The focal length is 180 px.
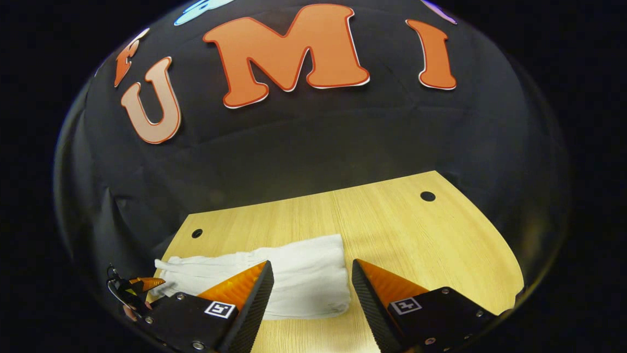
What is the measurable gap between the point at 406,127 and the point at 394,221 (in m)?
0.329

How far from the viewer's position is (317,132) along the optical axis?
476 mm

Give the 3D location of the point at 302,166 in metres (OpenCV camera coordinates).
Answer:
(-0.034, -0.036, 0.553)

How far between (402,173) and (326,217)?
1.162ft

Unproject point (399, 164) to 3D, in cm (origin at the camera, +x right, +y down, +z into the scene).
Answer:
(31.5, -5.4, 58.5)

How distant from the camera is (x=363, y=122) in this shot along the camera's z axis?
1.515ft

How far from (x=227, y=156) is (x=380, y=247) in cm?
52.9

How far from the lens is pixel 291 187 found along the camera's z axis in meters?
0.615

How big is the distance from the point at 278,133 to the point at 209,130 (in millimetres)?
205

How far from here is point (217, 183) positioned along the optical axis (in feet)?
1.850

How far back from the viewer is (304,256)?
0.391 m

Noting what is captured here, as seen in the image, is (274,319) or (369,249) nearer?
(274,319)

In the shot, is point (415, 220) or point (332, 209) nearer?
point (415, 220)

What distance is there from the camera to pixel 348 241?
16.88 inches

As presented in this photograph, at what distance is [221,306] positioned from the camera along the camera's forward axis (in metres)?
0.059

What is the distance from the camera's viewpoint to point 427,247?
0.352m

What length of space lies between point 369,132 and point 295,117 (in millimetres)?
220

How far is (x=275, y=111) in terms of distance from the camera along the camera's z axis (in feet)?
1.369

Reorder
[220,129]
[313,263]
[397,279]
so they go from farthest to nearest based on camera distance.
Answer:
[220,129] → [313,263] → [397,279]

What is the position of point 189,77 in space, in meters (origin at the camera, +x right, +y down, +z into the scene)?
(-0.324, -0.311, 0.305)

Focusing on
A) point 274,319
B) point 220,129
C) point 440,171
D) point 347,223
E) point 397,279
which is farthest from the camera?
point 440,171

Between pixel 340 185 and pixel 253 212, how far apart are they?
13.59 inches

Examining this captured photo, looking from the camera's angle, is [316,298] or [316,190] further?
[316,190]
